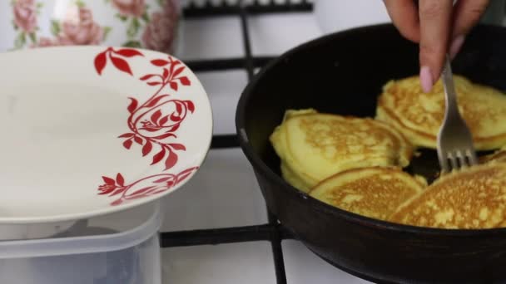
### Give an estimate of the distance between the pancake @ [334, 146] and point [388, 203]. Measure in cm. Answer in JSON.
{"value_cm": 7.2}

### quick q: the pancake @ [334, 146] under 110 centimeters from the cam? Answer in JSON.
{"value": true}

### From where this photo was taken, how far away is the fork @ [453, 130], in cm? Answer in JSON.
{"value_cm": 66.2}

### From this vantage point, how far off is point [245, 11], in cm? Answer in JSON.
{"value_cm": 90.4}

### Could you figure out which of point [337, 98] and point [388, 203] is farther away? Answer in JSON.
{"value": "point [337, 98]"}

